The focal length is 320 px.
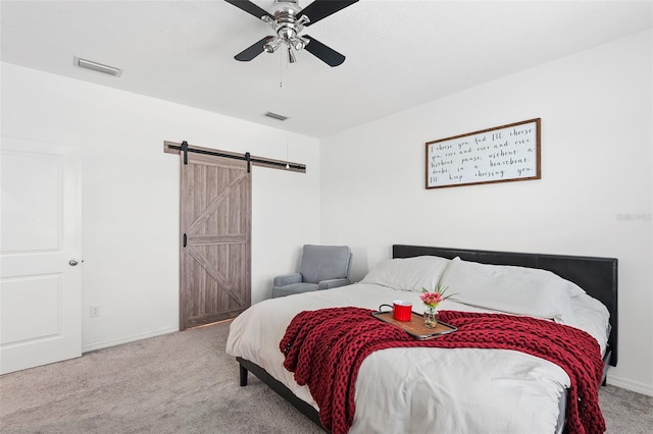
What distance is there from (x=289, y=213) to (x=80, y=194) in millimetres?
2517

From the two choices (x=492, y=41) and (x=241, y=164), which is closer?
(x=492, y=41)

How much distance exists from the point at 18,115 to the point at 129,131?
85cm

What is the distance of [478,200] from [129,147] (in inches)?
145

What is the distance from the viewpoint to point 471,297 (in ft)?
8.16

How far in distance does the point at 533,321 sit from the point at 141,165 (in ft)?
12.5

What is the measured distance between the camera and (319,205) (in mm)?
5188

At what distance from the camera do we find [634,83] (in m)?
2.38

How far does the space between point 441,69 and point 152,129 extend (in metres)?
3.08

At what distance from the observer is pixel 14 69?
2.82 meters

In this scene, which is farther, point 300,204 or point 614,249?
point 300,204

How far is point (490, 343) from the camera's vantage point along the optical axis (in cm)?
154

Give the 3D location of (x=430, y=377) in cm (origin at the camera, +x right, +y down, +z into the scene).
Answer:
(43, 67, 133)

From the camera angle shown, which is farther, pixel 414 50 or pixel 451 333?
pixel 414 50

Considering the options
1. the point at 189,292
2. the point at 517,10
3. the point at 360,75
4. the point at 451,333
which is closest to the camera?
the point at 451,333

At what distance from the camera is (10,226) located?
273 centimetres

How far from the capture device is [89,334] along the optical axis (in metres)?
3.14

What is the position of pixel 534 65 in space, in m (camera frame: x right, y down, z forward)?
(1.84, -1.34, 2.83)

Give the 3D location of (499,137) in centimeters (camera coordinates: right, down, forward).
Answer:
(165, -76, 304)

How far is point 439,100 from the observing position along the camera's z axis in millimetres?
3561

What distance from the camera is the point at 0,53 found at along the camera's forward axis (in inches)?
104

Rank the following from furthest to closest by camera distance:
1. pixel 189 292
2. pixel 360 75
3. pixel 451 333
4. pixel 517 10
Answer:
pixel 189 292
pixel 360 75
pixel 517 10
pixel 451 333

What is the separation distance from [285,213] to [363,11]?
3.07 m
